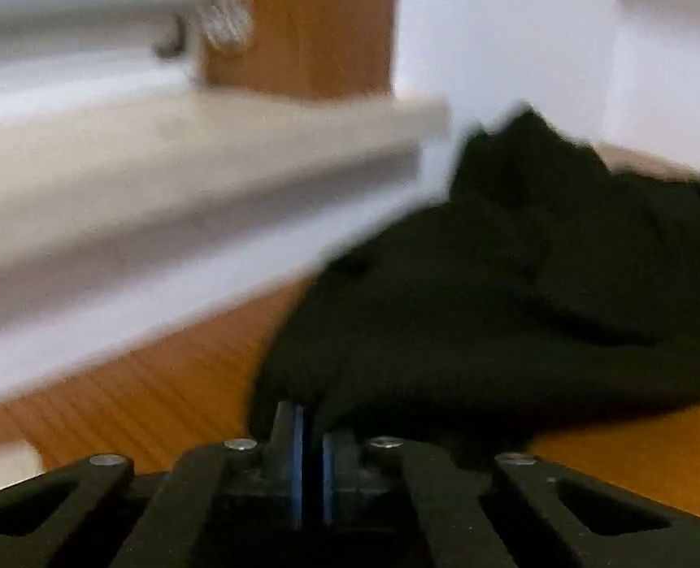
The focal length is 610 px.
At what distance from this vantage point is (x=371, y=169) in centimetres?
43.3

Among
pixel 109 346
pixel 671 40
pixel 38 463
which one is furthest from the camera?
pixel 671 40

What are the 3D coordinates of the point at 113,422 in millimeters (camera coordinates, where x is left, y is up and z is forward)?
(107, -64, 260)

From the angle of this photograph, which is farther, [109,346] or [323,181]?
[323,181]

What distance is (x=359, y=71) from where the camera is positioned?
366 mm

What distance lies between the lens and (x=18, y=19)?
0.267 m

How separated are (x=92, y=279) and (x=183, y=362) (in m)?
0.063

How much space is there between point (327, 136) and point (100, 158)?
0.131 metres

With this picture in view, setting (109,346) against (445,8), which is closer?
(109,346)

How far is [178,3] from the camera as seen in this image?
337 millimetres

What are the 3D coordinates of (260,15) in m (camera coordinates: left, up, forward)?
(0.053, 0.163, 0.342)

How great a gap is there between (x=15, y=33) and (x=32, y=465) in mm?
225

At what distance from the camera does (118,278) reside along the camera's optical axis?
0.300 metres

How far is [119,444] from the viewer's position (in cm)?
24.8

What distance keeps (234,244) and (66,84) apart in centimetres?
14.3

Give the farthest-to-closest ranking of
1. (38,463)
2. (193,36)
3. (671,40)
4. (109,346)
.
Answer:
(671,40) → (193,36) → (109,346) → (38,463)

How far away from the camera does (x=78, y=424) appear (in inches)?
10.07

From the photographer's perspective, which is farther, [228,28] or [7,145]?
[228,28]

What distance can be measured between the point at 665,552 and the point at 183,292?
0.306 m

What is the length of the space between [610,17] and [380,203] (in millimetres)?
521

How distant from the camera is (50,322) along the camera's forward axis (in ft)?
0.906

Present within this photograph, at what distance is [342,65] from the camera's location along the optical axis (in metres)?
0.355

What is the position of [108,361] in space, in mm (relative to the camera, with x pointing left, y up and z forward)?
(125, -41, 300)
